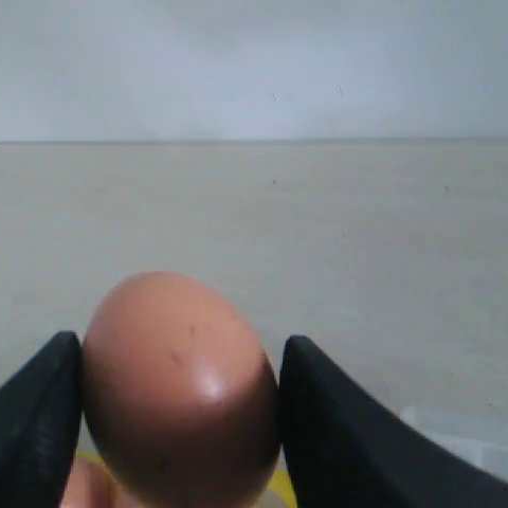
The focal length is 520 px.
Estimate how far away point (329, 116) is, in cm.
40.1
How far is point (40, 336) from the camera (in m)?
0.376
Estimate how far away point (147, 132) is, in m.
0.504
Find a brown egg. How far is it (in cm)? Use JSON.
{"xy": [180, 380], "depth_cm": 9.7}
